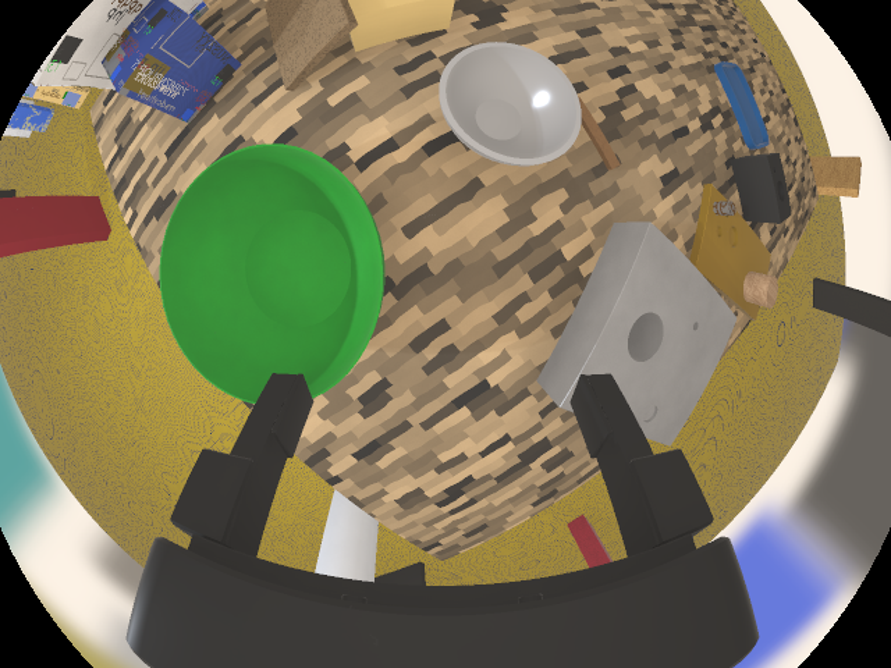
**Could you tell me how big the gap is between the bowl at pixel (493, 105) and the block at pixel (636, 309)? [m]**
Around 0.07 m

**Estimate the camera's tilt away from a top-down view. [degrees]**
Around 18 degrees

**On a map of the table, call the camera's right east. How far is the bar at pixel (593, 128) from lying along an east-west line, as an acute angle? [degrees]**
Around 57 degrees

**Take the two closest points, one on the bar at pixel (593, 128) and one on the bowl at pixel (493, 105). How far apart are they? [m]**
Around 0.03 m

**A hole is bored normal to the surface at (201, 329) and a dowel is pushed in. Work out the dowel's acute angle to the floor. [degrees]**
Around 11 degrees

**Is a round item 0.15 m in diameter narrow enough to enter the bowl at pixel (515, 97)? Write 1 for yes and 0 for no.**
0

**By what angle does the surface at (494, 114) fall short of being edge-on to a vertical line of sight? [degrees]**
Around 90 degrees

